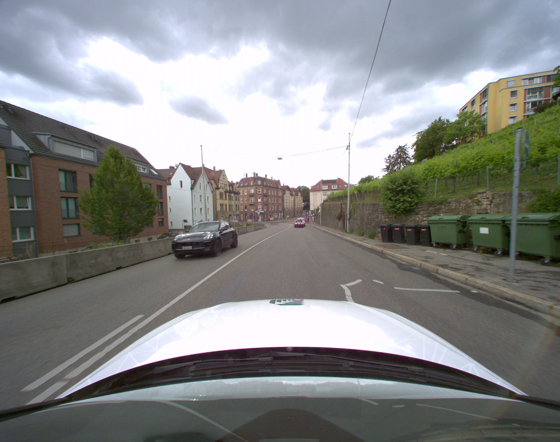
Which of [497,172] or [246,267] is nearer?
[246,267]

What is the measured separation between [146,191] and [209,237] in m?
8.46

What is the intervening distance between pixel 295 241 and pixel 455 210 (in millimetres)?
8721

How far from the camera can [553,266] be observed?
5.74 metres

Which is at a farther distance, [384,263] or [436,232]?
[436,232]

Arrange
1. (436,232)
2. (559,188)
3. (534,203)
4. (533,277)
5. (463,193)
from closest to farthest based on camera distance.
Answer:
1. (533,277)
2. (559,188)
3. (534,203)
4. (436,232)
5. (463,193)

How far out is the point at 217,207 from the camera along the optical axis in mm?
58022

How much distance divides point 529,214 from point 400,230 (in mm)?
5028

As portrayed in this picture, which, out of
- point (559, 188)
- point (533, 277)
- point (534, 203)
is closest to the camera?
point (533, 277)

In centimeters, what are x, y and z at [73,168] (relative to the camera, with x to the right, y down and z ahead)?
(-2228, -533, 2222)

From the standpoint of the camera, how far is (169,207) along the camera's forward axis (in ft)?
148

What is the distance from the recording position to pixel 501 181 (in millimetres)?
11436

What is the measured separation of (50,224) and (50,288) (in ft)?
72.9

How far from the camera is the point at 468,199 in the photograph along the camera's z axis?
9.45 m

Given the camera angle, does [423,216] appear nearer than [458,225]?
No

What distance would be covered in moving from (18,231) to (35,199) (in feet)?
10.2

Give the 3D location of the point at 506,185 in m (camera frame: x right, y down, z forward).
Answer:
(10.30, -1.57, 9.68)

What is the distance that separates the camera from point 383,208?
43.9ft

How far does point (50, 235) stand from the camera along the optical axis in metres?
20.1

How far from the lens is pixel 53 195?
66.9ft

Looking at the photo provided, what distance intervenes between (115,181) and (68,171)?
12960 millimetres

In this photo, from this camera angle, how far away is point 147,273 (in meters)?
6.69

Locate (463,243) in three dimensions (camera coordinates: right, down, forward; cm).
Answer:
(750, 98, 875)
